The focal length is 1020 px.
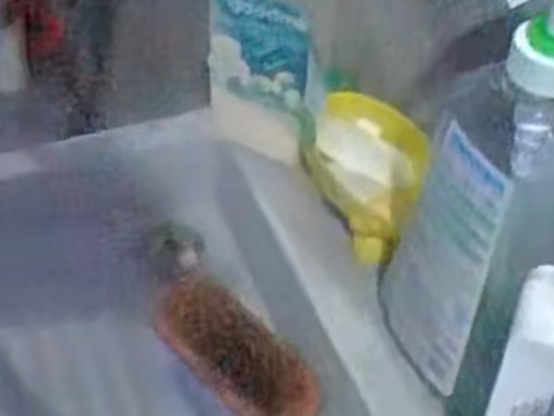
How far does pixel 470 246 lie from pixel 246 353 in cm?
22.7

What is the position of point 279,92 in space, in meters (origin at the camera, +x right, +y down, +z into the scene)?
(0.002, -0.079, 0.696)

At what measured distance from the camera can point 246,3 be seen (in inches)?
25.75

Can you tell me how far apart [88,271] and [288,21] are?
24.0 centimetres

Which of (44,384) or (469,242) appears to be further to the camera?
(44,384)

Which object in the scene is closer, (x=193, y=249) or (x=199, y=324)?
(x=199, y=324)

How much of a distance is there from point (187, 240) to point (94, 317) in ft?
0.380

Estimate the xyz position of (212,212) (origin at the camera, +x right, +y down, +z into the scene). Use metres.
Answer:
(-0.049, 0.003, 0.787)

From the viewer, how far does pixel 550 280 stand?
476 mm

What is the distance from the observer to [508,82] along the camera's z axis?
47.9cm

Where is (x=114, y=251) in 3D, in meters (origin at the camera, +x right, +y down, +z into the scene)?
(-0.121, 0.032, 0.767)

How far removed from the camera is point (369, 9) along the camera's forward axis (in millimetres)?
682

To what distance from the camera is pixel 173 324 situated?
70.5cm

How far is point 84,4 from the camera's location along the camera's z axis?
1.463 m

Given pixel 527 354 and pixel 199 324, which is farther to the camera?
pixel 199 324

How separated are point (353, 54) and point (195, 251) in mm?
206

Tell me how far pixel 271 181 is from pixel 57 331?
0.185 meters

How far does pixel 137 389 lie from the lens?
685 mm

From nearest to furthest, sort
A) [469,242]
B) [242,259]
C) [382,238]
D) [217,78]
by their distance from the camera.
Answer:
[469,242]
[382,238]
[217,78]
[242,259]

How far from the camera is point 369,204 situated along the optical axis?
0.648m

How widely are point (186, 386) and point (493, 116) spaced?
297 mm

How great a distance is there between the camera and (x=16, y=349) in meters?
0.693

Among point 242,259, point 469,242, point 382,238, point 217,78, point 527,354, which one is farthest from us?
point 242,259
